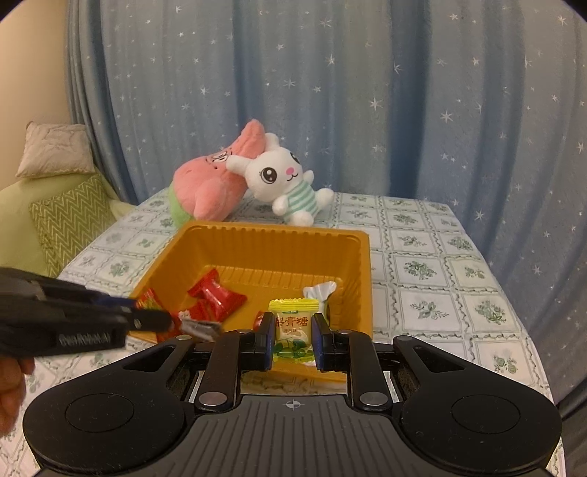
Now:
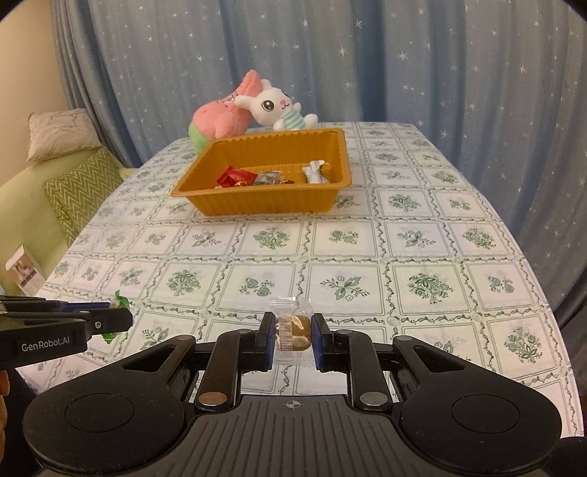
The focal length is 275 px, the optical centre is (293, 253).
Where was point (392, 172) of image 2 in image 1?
[426, 302]
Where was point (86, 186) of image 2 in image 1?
[72, 217]
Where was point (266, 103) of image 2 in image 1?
[267, 171]
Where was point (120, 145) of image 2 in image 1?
[115, 174]
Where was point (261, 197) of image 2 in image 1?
hidden
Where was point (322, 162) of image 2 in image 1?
[332, 287]
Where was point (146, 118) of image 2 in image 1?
[143, 150]
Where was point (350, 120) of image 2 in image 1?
[373, 193]
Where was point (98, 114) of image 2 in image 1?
[96, 135]
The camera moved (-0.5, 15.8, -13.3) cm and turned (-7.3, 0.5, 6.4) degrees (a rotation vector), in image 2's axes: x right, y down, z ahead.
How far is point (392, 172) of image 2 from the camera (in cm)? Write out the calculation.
Match in image 1: (426, 302)
Lens distortion: too large to triangulate
Estimated depth ≈ 48.3 cm
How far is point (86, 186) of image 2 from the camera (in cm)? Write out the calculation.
Match in image 1: (72, 217)
Lens distortion: too large to triangulate
Estimated depth ≈ 101.5 cm
